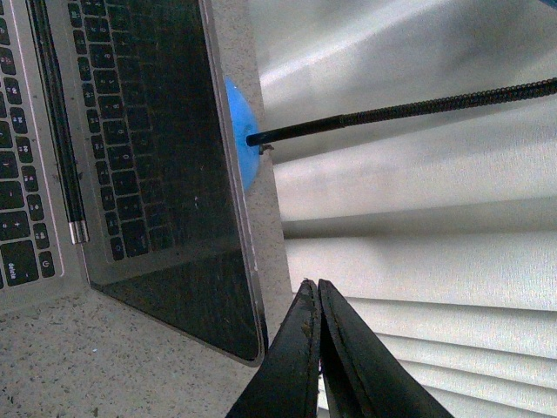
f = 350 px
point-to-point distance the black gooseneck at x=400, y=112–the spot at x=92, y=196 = 0.229 metres
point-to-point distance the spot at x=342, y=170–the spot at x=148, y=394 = 0.275 metres
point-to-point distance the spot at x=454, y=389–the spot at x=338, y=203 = 0.211 metres
